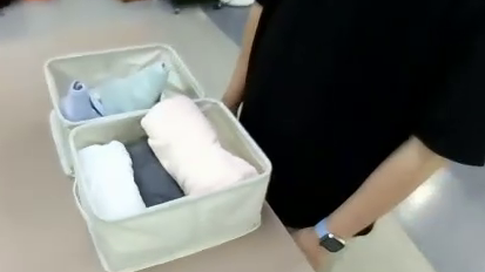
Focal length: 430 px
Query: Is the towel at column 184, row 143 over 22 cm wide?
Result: No
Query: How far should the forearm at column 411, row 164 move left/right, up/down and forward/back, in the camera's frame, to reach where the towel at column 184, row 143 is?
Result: 34.2 cm to the left / 3.4 cm up / 9.1 cm forward
